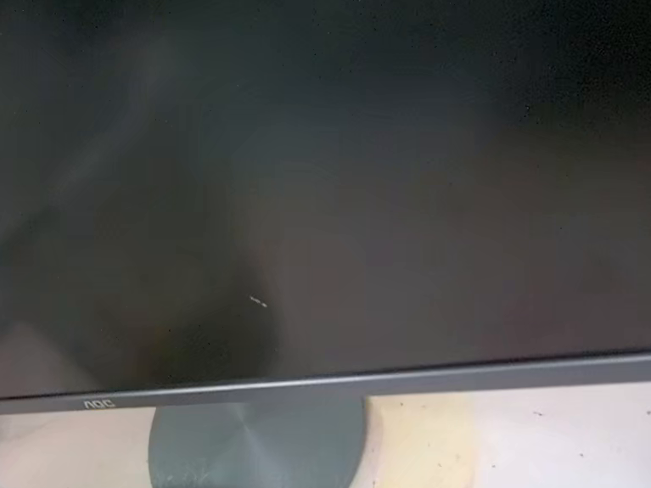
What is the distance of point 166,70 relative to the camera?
16.8 cm

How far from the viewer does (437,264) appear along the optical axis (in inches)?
8.77

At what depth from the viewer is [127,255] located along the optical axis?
22.4 centimetres

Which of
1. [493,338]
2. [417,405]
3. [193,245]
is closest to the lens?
[193,245]

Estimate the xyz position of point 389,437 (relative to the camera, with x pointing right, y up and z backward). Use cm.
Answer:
(4.3, -13.7, -45.8)

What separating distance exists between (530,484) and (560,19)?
324mm

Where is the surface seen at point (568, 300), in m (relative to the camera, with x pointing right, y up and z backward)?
(0.078, -0.020, -0.234)

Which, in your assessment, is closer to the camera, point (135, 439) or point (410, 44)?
point (410, 44)

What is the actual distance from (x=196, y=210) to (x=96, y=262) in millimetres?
57

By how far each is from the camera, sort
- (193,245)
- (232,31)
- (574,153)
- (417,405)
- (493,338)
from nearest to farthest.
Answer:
(232,31) → (574,153) → (193,245) → (493,338) → (417,405)

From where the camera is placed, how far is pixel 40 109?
0.175 metres

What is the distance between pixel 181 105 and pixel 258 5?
0.122ft

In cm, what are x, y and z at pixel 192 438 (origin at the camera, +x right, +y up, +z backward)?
(-12.0, -16.5, -50.1)

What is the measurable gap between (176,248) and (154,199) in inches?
0.98

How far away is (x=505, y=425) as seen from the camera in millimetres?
440

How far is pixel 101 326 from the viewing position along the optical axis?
0.261m

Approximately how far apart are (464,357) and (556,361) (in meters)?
0.031

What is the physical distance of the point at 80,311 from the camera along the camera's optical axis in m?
0.255

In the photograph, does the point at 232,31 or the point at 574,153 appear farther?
the point at 574,153

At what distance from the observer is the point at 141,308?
24.9 centimetres

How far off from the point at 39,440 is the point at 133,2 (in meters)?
0.563

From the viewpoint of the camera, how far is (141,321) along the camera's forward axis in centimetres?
25.6
